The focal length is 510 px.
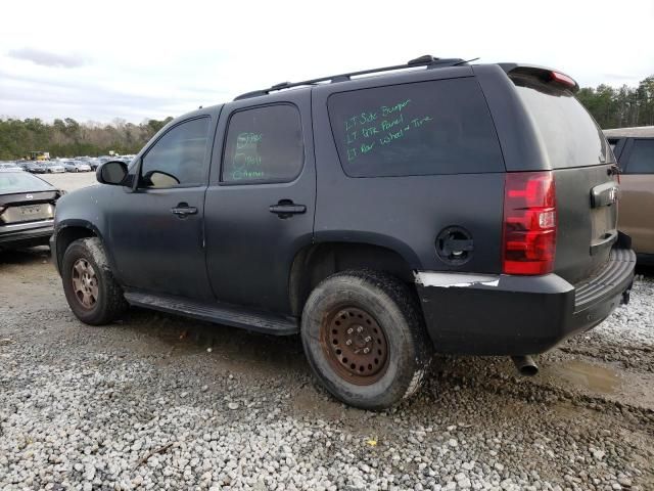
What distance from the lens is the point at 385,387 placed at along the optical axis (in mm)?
2912

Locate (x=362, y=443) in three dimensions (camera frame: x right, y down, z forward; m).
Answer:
(0.19, 1.06, 2.75)

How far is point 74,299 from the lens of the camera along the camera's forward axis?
4.88 metres

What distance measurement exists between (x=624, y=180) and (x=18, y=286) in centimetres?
740

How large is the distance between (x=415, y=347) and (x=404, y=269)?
464 millimetres

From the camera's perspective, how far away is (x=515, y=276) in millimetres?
2482

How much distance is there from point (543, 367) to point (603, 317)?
2.72ft

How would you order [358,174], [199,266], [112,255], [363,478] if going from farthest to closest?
[112,255] → [199,266] → [358,174] → [363,478]

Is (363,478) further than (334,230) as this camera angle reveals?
No

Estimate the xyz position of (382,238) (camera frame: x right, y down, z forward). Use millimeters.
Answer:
(308, -37, 2824)

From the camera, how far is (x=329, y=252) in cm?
326

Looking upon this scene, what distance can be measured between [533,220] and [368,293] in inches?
37.9

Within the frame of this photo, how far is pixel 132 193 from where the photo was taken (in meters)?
4.19

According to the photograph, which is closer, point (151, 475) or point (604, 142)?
point (151, 475)

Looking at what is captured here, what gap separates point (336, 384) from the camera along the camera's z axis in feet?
10.2

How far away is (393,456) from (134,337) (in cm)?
276

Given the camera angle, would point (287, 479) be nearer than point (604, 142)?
Yes

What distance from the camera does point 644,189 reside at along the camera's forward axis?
5613 millimetres

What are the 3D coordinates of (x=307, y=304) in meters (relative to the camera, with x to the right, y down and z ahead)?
(-0.12, 0.37, 3.18)

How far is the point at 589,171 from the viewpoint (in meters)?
2.89

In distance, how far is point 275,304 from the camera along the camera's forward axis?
341cm

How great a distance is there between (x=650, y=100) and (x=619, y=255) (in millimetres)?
46985

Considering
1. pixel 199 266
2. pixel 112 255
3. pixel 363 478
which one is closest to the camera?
pixel 363 478
